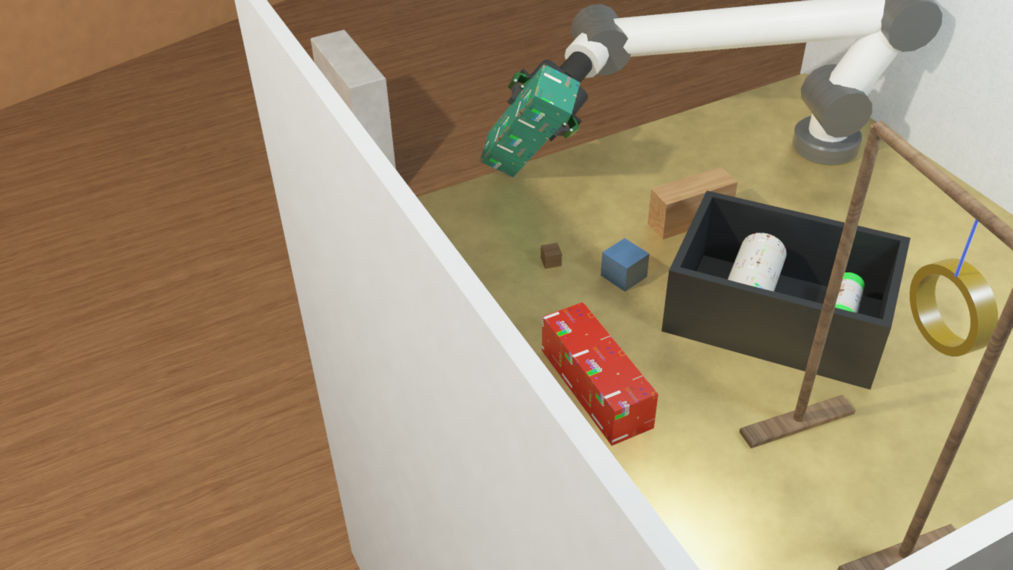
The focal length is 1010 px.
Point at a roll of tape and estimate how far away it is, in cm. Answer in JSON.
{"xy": [975, 300], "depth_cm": 96.9}
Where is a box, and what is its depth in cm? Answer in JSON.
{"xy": [530, 121], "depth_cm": 161.9}
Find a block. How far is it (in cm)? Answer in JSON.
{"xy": [624, 264], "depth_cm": 152.7}
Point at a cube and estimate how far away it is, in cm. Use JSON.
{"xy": [550, 255], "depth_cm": 157.8}
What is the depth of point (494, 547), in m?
1.08
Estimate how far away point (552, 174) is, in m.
1.78
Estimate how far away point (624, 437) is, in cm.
133.2
